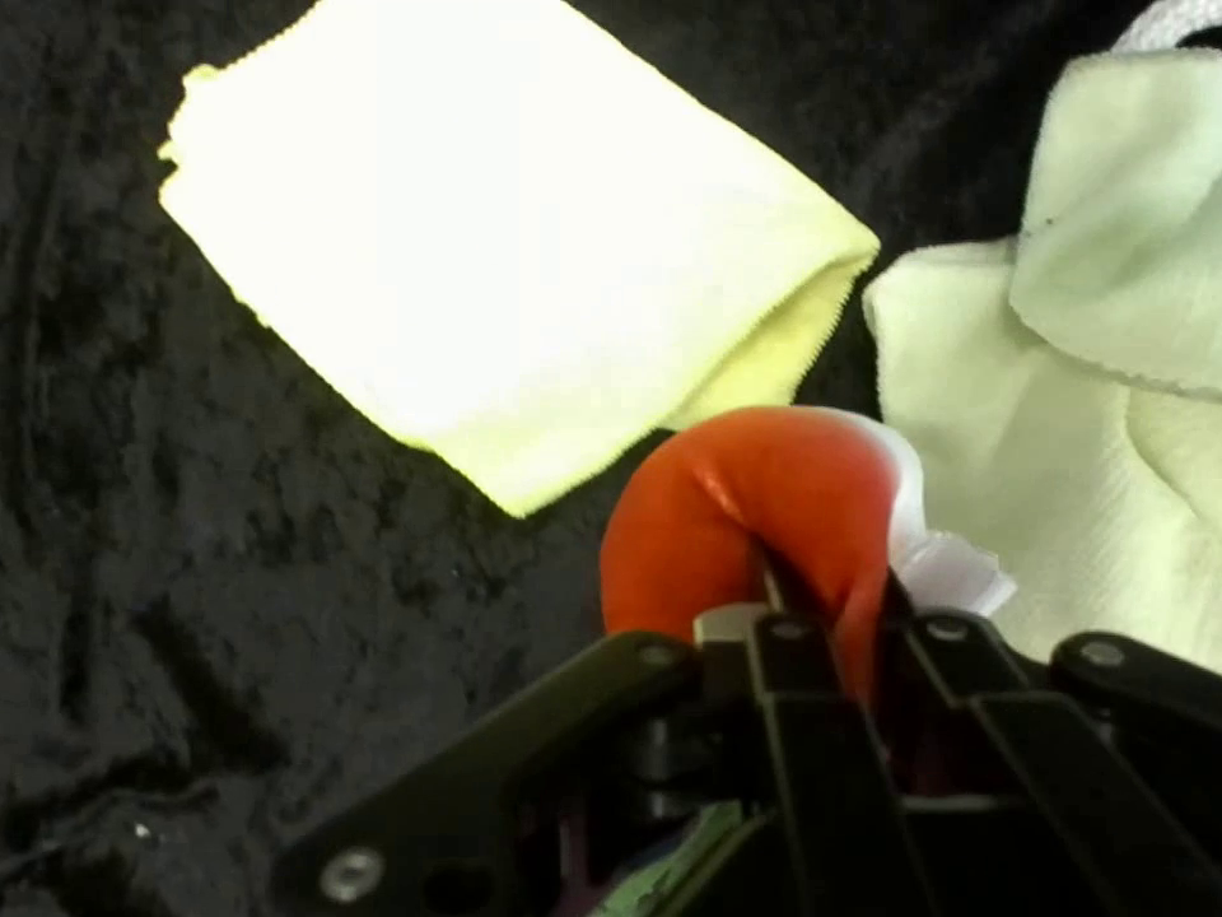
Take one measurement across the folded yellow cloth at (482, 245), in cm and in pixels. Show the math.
Physical size ≈ 12.7 cm
Opposite edges: (362, 414), (624, 47)
Apparent size = √((624 - 362)² + (414 - 47)²) = 451 px
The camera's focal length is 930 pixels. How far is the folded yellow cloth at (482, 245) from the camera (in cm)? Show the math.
Distance = focal length · physical size / apparent size = 930 · 12.7 / 451 = 26.2 cm
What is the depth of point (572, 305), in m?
0.265
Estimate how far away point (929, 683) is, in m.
0.118
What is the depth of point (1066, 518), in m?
0.230
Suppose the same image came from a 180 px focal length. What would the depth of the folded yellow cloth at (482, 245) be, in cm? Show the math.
Distance = focal length · physical size / apparent size = 180 · 12.7 / 451 = 5.1 cm
